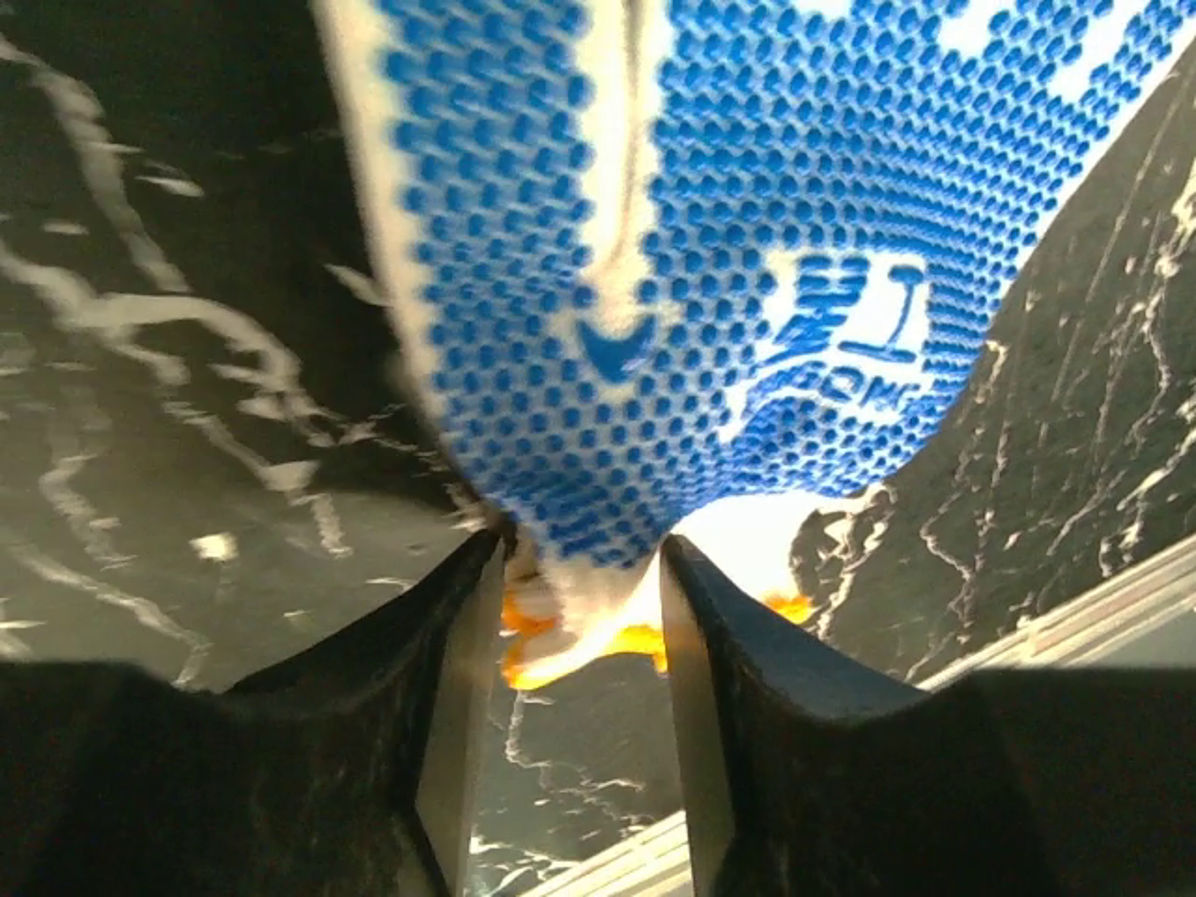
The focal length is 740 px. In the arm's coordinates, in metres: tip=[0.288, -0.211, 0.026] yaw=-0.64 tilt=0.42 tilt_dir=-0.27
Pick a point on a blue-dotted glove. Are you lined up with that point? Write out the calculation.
Blue-dotted glove: at (699, 243)
Going straight down, the gripper lands at: (580, 546)
Error right in the image ≈ 0.015 m
Error up in the image ≈ 0.067 m
Image right, in the arm's axes = (cos(yaw), sin(yaw)) = (cos(-0.64), sin(-0.64)) = (0.802, -0.597)
Image up, in the arm's axes = (-sin(yaw), cos(yaw)) = (0.597, 0.802)
Move = error right * image right + error up * image up = 0.015 * (0.802, -0.597) + 0.067 * (0.597, 0.802) = (0.052, 0.045) m
Target = tip + move = (0.288, -0.211) + (0.052, 0.045) = (0.340, -0.166) m
Distance to move = sqrt(0.052^2 + 0.045^2) = 0.069 m
Lined up (within 0.02 m)? 0.069 >= 0.02, so no
